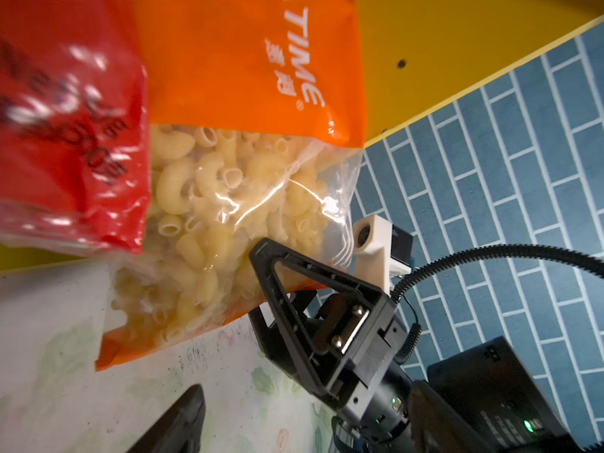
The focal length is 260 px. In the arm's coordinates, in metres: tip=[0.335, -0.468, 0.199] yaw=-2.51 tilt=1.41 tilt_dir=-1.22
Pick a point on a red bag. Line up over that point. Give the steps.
Red bag: pixel (48, 154)
Spot straight below the gripper: (39, 447)
Gap right in the image ≈ -0.093 m (measured parallel to the ground, though from here the point appears right of the landing spot)
Gap up in the image ≈ 0.027 m
Image right, in the arm's axes = (cos(yaw), sin(yaw)) = (cos(-2.51), sin(-2.51)) = (-0.807, -0.590)
Image up, in the arm's axes = (-sin(yaw), cos(yaw)) = (0.590, -0.807)
Move = gap right * image right + gap up * image up = -0.093 * (-0.807, -0.590) + 0.027 * (0.590, -0.807) = (0.091, 0.033) m
Goal = tip + move = (0.335, -0.468) + (0.091, 0.033) = (0.426, -0.435) m
Length of the move = sqrt(0.091^2 + 0.033^2) = 0.097 m
Lined up already (within 0.02 m)? 0.097 >= 0.02, so no
